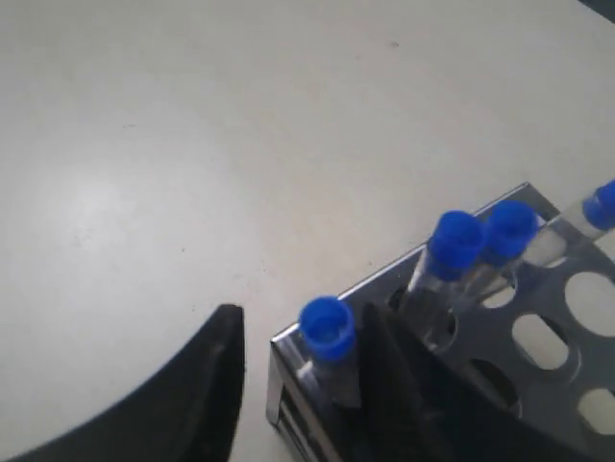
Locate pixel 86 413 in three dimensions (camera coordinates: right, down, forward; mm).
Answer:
(-90, 83, 197)

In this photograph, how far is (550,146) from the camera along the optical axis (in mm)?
316

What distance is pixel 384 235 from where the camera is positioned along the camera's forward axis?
10.32 inches

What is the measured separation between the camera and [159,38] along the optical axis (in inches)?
13.52

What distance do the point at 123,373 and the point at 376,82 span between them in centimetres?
24.5

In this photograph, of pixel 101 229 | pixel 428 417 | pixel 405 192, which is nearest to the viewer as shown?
pixel 428 417

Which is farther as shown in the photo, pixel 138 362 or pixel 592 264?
pixel 138 362

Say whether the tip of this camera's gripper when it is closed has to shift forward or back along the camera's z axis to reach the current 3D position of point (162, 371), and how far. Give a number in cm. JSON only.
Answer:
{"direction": "back", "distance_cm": 3.6}

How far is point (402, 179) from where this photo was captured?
0.288 metres

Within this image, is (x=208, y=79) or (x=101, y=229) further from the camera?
(x=208, y=79)

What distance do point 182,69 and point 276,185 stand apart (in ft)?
0.386

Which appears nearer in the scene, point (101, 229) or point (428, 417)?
point (428, 417)

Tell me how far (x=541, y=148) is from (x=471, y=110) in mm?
52

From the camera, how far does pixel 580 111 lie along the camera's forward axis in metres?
0.341

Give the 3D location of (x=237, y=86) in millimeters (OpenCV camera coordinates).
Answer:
(-47, -85, 323)

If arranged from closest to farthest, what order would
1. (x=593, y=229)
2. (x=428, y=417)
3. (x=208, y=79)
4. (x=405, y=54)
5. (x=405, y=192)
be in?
(x=428, y=417)
(x=593, y=229)
(x=405, y=192)
(x=208, y=79)
(x=405, y=54)

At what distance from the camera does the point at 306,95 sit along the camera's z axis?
32.3 centimetres

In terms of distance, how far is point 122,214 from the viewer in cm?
25.4

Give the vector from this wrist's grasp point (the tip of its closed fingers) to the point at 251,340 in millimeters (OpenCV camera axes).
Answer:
(-25, 28, 101)

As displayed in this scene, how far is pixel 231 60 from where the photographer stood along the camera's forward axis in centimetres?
33.8

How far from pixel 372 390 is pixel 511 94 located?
0.302 metres

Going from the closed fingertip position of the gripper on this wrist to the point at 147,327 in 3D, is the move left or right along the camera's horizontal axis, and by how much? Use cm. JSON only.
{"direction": "left", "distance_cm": 7.3}

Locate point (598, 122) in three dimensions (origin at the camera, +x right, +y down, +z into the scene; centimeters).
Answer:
(20.5, -6.2, 33.5)

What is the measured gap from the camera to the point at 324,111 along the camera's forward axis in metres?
0.316

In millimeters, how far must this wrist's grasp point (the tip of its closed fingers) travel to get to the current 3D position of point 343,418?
25

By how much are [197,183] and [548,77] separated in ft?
0.898

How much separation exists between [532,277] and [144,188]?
7.90 inches
